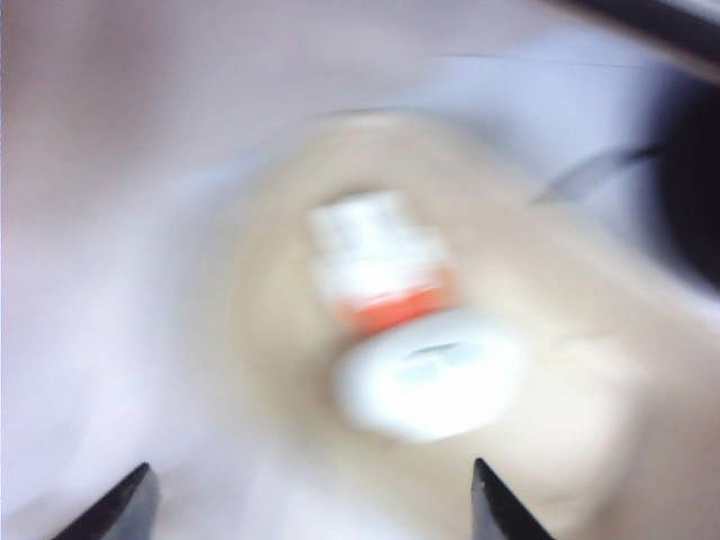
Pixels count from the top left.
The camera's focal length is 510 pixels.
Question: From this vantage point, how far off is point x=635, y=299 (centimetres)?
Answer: Roughly 19.6 cm from the viewpoint.

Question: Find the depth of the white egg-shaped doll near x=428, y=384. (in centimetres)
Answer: Approximately 17.5 cm.

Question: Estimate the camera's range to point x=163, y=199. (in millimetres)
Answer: That's 203 mm.

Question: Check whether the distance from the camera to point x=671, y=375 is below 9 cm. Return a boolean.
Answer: False

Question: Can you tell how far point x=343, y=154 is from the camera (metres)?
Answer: Looks like 0.207 m.

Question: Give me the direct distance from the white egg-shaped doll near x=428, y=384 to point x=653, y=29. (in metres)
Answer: Approximately 0.178 m.

